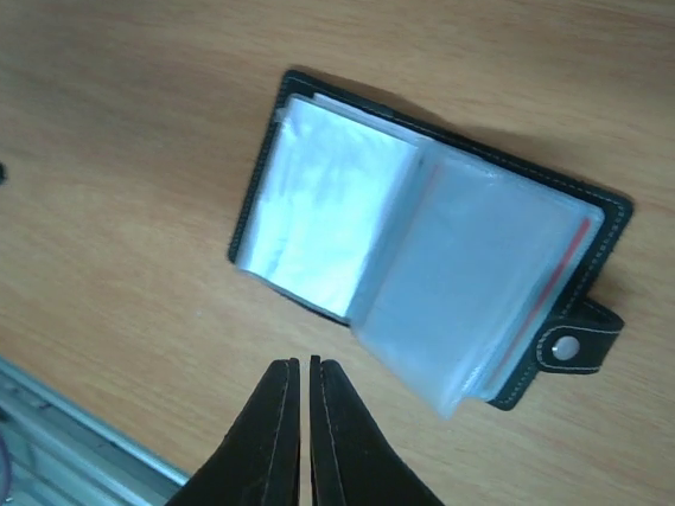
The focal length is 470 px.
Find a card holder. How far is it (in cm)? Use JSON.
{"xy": [459, 254], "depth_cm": 19.4}
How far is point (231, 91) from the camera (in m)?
0.235
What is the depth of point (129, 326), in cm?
29.3
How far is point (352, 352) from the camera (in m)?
0.234
